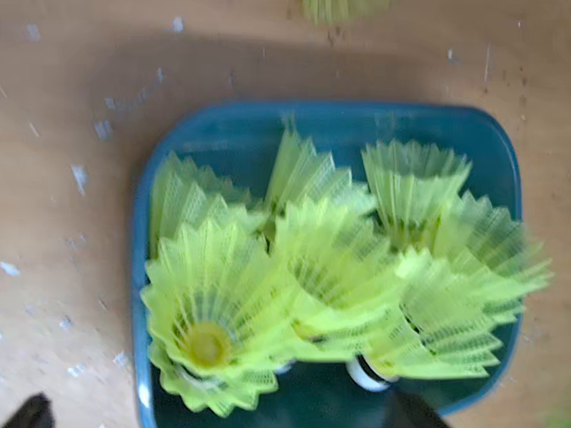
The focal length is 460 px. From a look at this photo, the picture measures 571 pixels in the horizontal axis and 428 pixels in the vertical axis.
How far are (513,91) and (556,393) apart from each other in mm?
259

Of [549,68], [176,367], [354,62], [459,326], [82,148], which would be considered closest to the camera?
[176,367]

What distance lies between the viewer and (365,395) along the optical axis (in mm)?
300

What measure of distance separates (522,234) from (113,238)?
243 millimetres

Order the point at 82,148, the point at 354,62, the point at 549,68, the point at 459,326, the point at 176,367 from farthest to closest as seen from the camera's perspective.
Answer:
the point at 549,68
the point at 354,62
the point at 459,326
the point at 82,148
the point at 176,367

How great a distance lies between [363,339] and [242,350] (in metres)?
0.062

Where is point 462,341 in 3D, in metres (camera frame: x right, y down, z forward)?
(0.088, 0.059, 0.268)

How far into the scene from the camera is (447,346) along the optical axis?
27.1 centimetres

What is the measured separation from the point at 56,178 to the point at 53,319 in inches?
2.73

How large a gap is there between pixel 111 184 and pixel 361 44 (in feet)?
0.635

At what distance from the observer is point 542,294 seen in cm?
46.4

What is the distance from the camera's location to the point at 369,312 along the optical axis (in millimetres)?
244

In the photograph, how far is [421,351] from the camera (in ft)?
0.832

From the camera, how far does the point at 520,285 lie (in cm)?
28.9

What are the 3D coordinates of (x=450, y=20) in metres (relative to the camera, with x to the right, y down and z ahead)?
(0.124, -0.142, 0.369)

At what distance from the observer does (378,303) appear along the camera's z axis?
0.806ft

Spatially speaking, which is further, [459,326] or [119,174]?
[459,326]

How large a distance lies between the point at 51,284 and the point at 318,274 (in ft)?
0.460

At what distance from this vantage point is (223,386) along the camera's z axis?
217 millimetres

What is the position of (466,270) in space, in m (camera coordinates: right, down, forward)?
(0.098, 0.027, 0.289)

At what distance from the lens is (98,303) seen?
0.247 meters

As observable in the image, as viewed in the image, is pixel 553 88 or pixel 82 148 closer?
pixel 82 148

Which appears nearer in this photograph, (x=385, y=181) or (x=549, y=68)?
(x=385, y=181)
